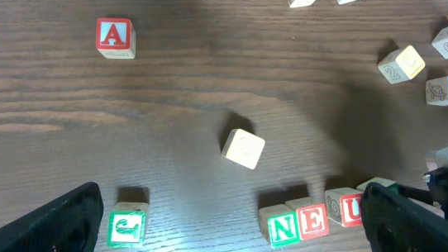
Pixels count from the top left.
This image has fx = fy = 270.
Is the green-lettered cube at (129, 218) closer to the image's left edge than to its right edge?
A) no
B) yes
B) yes

On which side should I place a label so it sits over the green-lettered cube at (129, 218), left or right?
A) right
B) left
B) left

